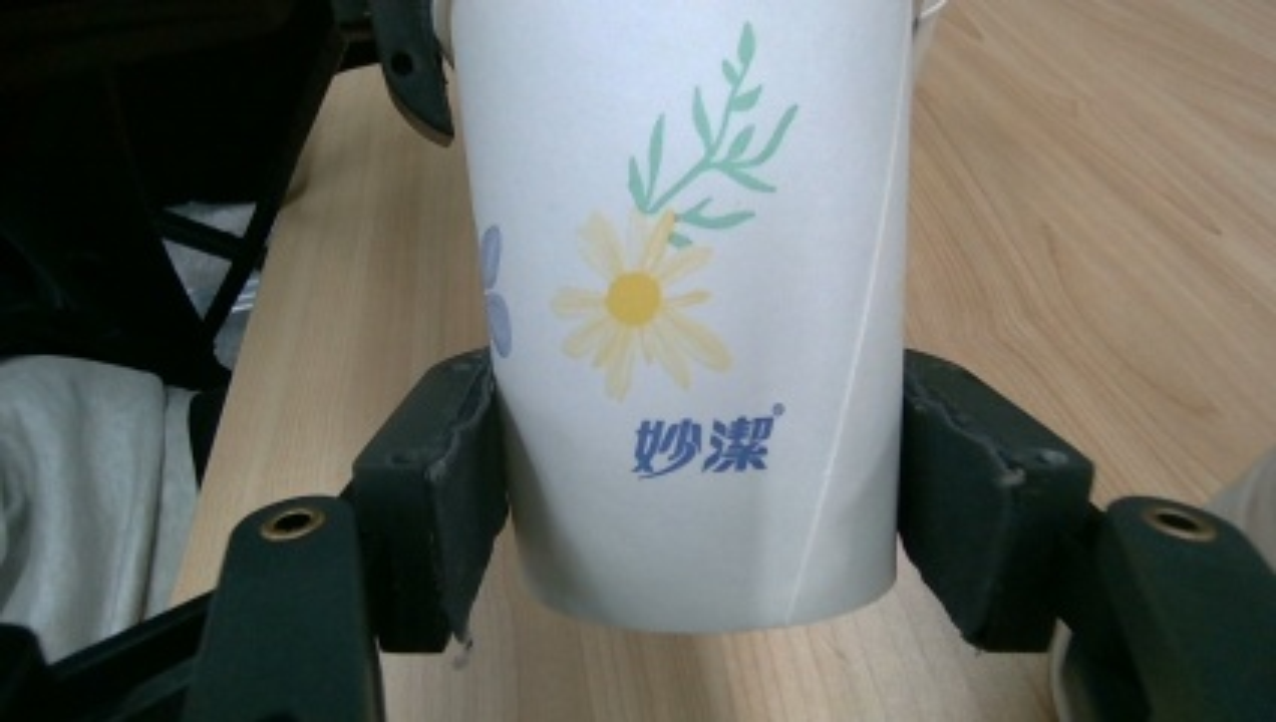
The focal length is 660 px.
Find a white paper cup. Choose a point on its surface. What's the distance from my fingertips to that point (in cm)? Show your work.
Where the fingertips would meet: pixel (688, 399), depth ≈ 11.2 cm
White paper cup: pixel (687, 127), depth ≈ 6.2 cm
Ahead = object depth − fingertip depth = 6.2 − 11.2 = -5.0 cm
Right of the fingertips ≈ -0.4 cm
Down from the fingertips ≈ -2.9 cm
Straight-line distance = √(ahead² + right² + down²) = √((-5.0)² + (-0.4)² + (-2.9)²) = 5.8 cm
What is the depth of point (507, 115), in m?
0.067
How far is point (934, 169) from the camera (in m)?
0.306
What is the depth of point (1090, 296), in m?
0.249
